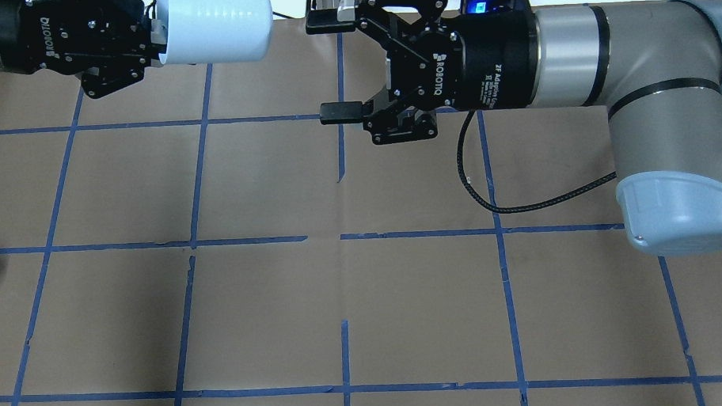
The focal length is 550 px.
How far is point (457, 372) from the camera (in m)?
0.789
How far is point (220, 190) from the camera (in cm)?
93.4
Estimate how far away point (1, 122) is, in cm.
102.2
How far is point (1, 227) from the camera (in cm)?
92.7
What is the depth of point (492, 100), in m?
0.433
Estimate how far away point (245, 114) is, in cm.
99.3
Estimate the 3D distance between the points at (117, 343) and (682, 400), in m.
0.806
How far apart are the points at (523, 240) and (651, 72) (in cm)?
49.3
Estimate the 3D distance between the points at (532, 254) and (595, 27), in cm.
50.3
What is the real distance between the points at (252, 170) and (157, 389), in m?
0.385
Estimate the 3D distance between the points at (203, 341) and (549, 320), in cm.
51.3
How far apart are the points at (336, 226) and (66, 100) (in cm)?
57.0
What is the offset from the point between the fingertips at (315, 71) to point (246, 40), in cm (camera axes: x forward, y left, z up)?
-1.4, 5.5, 2.0
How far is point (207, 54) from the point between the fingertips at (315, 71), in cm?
8.8
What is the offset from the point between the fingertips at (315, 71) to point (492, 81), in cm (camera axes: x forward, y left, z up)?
-4.3, -13.5, -2.1
